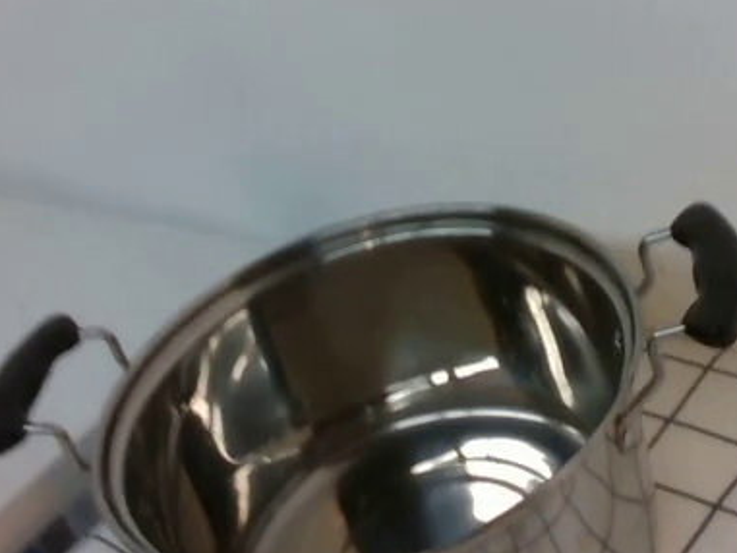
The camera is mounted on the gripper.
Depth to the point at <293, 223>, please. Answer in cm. 80.4
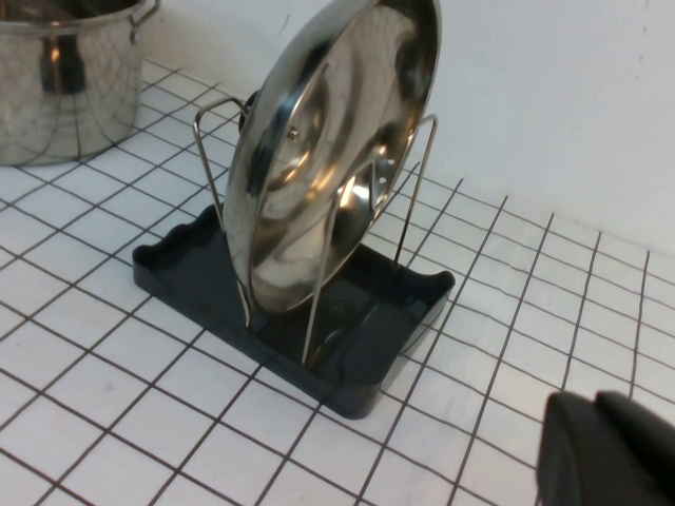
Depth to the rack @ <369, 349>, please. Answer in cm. 46.6
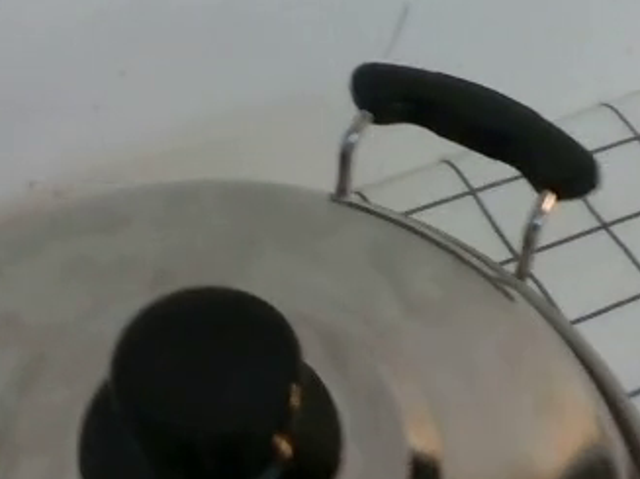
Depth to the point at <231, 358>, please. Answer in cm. 26.3
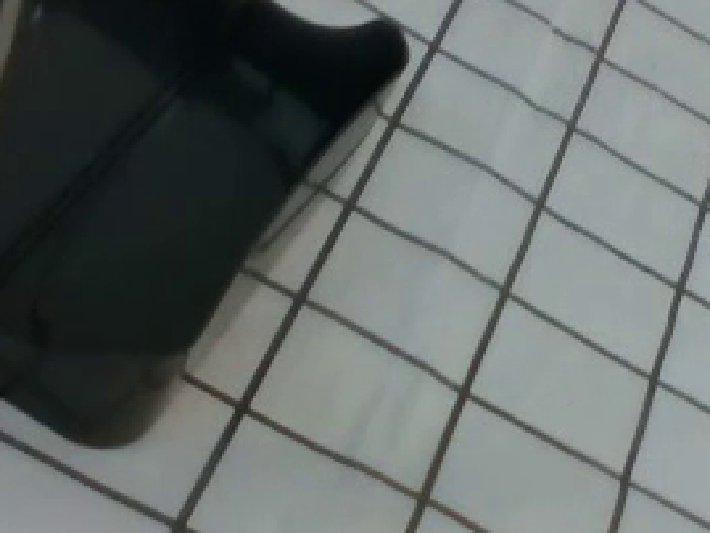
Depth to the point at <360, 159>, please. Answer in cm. 45.3
